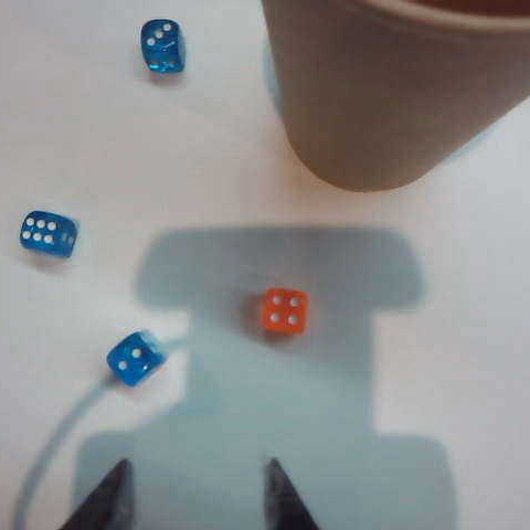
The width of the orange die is 1.2 cm.
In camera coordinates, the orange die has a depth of 13.7 cm.
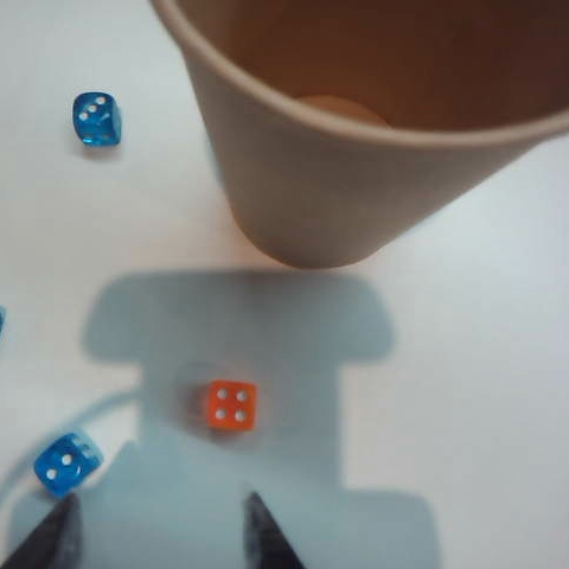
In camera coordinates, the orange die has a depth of 13.4 cm.
